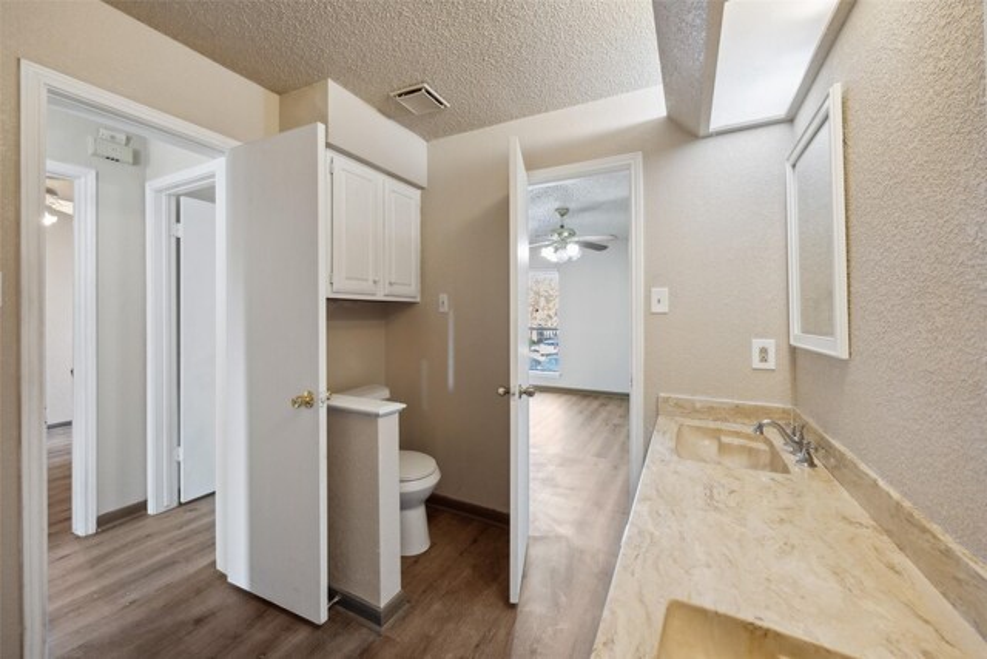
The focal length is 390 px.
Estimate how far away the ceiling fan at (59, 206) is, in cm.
330.4
